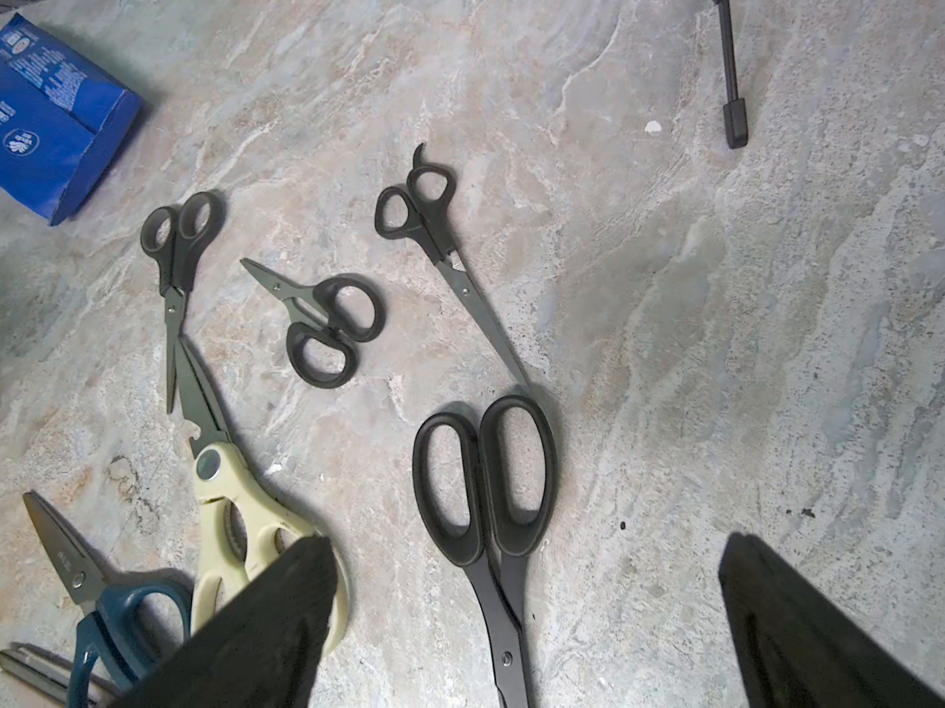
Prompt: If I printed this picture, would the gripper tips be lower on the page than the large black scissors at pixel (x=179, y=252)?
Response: Yes

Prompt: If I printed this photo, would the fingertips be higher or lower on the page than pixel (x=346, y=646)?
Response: Higher

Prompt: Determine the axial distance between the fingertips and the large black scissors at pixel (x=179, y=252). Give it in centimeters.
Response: Roughly 21.2 cm

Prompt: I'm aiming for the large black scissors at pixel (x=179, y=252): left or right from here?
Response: Left

